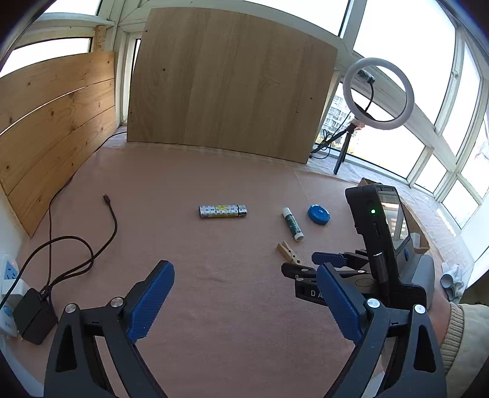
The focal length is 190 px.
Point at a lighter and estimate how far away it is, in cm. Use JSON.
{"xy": [222, 211], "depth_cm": 31.3}
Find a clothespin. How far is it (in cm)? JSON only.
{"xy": [287, 251], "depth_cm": 28.4}
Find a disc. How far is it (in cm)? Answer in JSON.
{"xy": [318, 214], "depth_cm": 36.6}
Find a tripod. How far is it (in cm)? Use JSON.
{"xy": [379, 94], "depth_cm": 48.9}
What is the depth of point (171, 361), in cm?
14.0
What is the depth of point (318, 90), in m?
0.443
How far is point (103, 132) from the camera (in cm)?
39.3
